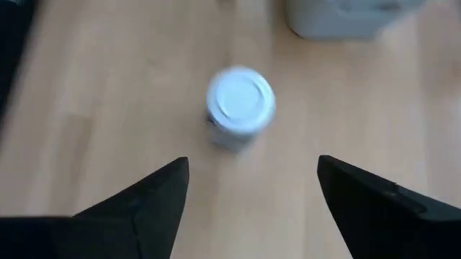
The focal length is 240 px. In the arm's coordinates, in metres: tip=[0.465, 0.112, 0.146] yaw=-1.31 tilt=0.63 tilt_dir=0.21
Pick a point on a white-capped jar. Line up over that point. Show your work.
White-capped jar: pixel (240, 97)
Spot straight below the gripper: (236, 184)
Offset right in the image ≈ -0.003 m
Offset up in the image ≈ 0.051 m
Image right, in the arm's axes = (cos(yaw), sin(yaw)) = (cos(-1.31), sin(-1.31)) = (0.258, -0.966)
Image up, in the arm's axes = (-sin(yaw), cos(yaw)) = (0.966, 0.258)
Move = offset right · image right + offset up · image up = -0.003 · (0.258, -0.966) + 0.051 · (0.966, 0.258) = (0.048, 0.016) m
New position = tip + move = (0.465, 0.112) + (0.048, 0.016) = (0.513, 0.128) m
Length of the move = √(0.048² + 0.016²) = 0.051 m
Lined up already (within 0.02 m)? 0.051 ≥ 0.02, so no
